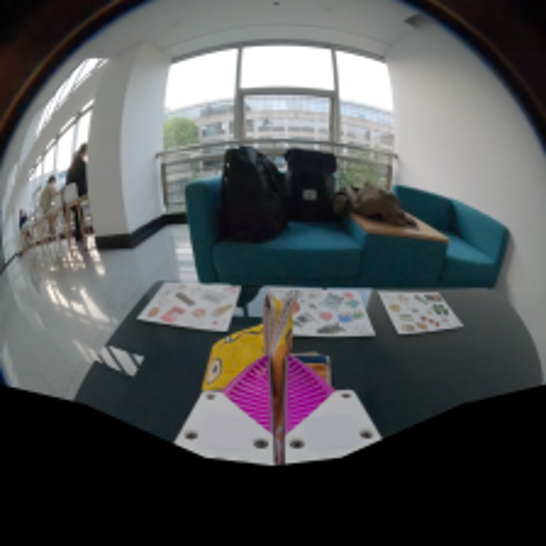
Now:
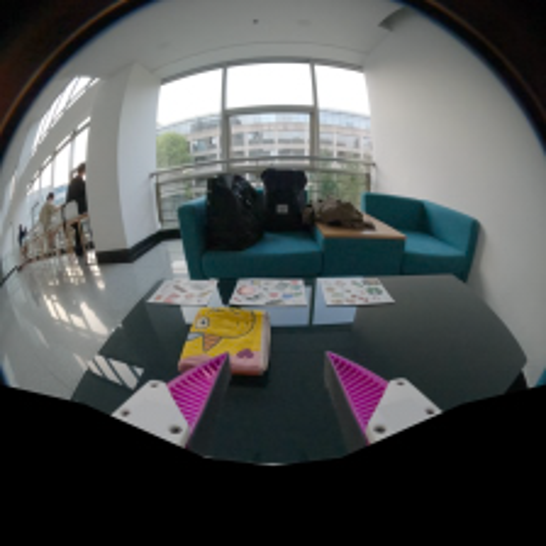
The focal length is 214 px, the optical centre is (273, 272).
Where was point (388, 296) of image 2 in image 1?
[455, 317]
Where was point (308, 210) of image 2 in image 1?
[341, 199]
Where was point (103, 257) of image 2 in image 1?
[103, 242]
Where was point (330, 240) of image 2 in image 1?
[372, 236]
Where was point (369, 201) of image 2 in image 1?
[401, 194]
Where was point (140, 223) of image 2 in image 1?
[143, 206]
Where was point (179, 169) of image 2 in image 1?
[187, 150]
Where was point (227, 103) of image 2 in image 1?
[242, 83]
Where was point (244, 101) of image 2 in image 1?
[261, 82]
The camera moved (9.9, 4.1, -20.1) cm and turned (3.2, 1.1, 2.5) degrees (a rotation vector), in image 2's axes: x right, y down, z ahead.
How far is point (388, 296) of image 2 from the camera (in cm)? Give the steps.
Same point in image 1: (455, 317)
Lens distortion: too large to triangulate
Estimated depth ~ 56.7 cm
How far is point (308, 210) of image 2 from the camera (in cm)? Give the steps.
Same point in image 1: (341, 199)
Lens distortion: too large to triangulate
Estimated depth ~ 121.0 cm
